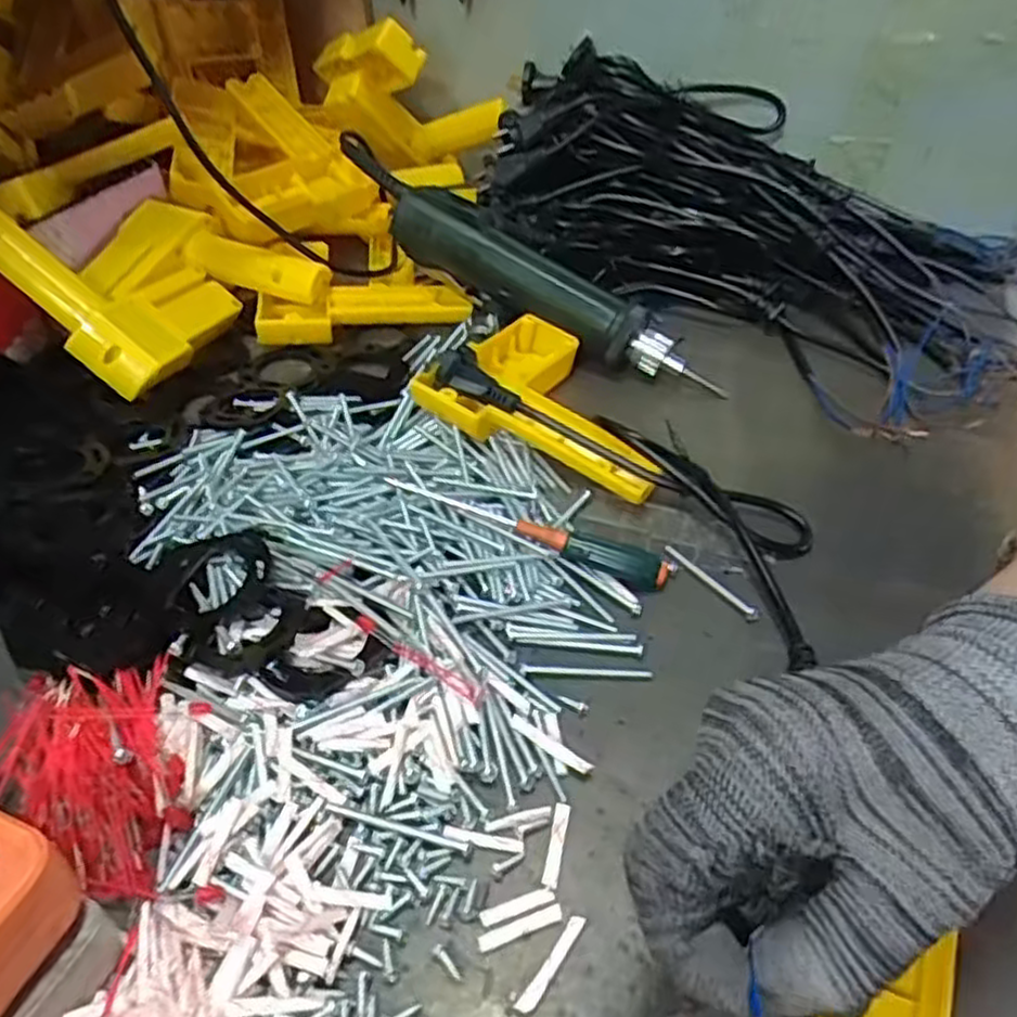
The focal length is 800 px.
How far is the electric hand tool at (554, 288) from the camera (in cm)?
53.1
